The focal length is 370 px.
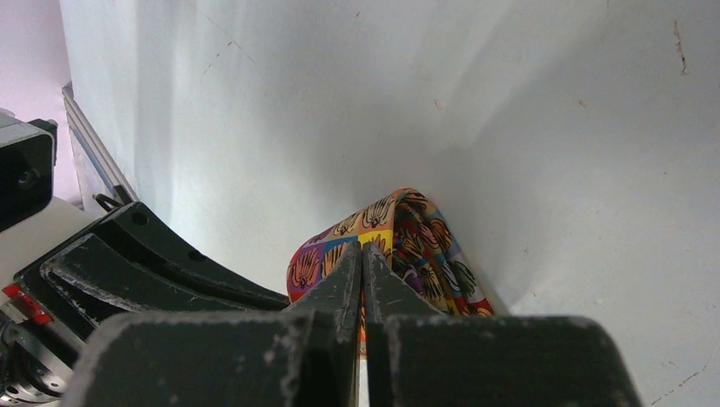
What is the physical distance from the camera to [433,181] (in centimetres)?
16.9

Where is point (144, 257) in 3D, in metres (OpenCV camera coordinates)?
(-0.104, 0.025, 0.173)

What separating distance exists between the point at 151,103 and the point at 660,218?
40.5cm

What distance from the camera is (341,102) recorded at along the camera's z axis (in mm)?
192

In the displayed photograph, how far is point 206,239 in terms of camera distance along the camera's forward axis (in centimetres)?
36.7

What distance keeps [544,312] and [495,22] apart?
0.116 metres

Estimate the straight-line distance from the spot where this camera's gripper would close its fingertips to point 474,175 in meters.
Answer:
0.057

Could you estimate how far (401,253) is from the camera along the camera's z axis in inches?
6.63

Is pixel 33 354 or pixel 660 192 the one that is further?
pixel 33 354

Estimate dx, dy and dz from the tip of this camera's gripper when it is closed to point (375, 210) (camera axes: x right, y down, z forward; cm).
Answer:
(0.6, -1.5, 1.2)

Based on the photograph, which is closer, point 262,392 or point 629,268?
point 262,392

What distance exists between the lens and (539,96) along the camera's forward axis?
0.129 metres

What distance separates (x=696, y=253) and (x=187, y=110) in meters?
0.339

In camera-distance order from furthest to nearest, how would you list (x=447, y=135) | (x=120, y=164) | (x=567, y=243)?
(x=120, y=164)
(x=447, y=135)
(x=567, y=243)

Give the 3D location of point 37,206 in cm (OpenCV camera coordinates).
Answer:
(-15.0, 0.1, 16.7)

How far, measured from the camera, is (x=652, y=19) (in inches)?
4.07

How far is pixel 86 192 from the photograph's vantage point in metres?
0.687

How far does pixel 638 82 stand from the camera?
0.359 feet

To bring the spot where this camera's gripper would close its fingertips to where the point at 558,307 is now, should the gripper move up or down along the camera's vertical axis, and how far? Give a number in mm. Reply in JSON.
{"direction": "down", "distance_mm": 24}

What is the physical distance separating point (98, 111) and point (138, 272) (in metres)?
0.443

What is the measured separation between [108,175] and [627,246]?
640mm

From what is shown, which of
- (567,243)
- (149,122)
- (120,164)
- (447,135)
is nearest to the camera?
(567,243)

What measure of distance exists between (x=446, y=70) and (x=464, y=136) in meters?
0.028

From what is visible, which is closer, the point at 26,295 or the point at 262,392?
the point at 262,392

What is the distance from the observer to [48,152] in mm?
160

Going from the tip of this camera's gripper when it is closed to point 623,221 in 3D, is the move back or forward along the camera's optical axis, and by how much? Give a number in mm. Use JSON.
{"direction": "back", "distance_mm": 26}

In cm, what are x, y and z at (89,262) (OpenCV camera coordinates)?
(-11.4, 2.4, 15.1)
